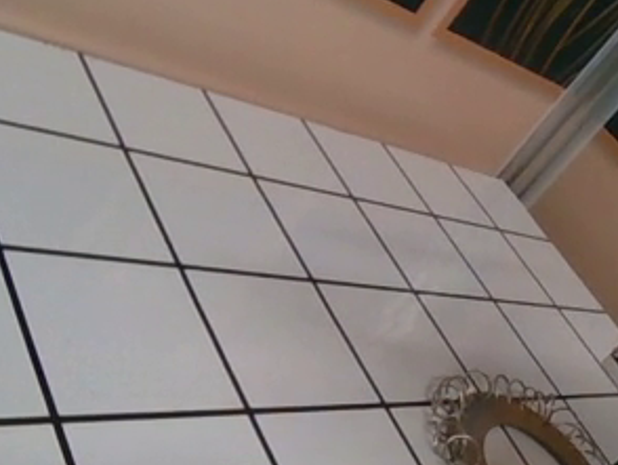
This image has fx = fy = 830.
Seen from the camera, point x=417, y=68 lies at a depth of 779 mm.
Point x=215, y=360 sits 426 mm from the camera.
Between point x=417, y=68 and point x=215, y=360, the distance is 440 mm.
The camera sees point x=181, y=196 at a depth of 523 mm.
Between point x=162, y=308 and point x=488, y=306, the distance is 310 mm.
